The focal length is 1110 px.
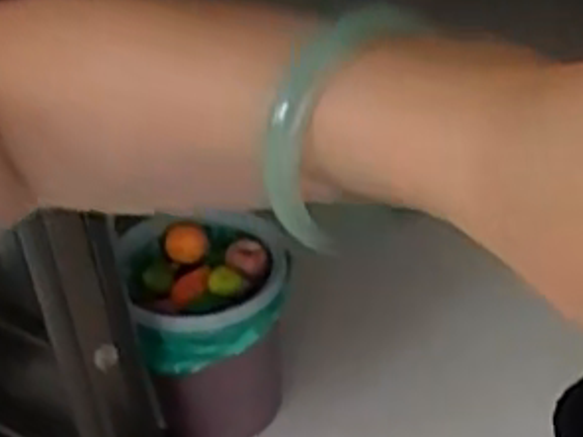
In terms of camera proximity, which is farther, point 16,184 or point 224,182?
point 16,184

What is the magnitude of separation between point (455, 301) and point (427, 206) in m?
1.33

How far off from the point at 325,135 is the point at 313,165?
0.048 feet

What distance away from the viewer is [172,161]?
0.33 metres

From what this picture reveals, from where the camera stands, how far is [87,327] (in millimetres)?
1334

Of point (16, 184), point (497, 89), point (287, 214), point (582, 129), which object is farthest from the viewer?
point (16, 184)

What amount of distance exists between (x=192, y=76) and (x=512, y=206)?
11.4 cm

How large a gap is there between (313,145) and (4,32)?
12.3 centimetres

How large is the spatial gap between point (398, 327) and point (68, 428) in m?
0.51

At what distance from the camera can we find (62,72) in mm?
341

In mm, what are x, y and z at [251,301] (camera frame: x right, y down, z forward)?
(-56, 118, 1581)

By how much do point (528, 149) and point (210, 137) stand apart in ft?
0.38

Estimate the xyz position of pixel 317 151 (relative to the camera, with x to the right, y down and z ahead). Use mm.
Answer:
(6, -17, 278)

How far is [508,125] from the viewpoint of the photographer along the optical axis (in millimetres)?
231

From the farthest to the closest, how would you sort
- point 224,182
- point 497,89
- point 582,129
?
point 224,182 > point 497,89 > point 582,129

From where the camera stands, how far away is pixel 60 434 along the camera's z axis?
65.28 inches

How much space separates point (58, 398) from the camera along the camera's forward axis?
5.419ft

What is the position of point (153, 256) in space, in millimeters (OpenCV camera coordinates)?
(-214, 58, 1731)

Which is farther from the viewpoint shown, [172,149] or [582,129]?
[172,149]

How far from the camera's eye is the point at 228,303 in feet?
5.14

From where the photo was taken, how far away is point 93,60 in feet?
1.08

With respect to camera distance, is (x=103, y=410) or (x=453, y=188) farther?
(x=103, y=410)

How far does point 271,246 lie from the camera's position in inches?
65.76
